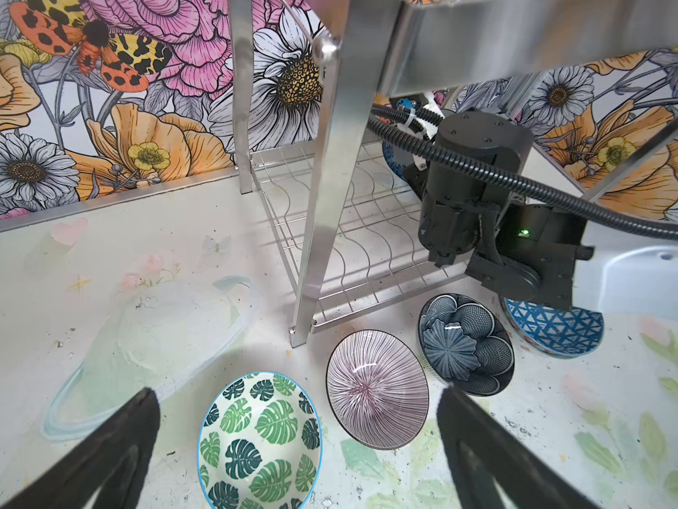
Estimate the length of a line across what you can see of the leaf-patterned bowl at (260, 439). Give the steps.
Real span ~ 12.3 cm
Edges: (197, 440), (322, 440)
Span in pixels = 322 - 197 = 125 px
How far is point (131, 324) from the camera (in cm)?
38.6
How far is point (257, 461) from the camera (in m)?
0.314
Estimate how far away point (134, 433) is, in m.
0.079
